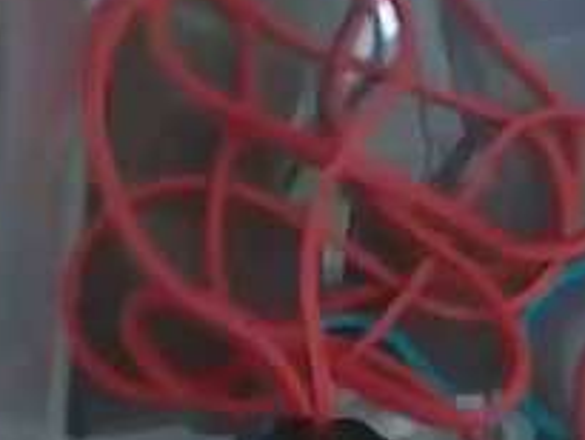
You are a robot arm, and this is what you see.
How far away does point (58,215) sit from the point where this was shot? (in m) 0.138 meters
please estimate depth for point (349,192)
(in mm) 142 millimeters
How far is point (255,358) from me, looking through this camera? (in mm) 140 millimeters
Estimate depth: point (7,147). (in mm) 137 millimeters
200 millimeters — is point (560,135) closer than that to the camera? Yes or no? Yes
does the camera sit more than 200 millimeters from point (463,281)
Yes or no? No
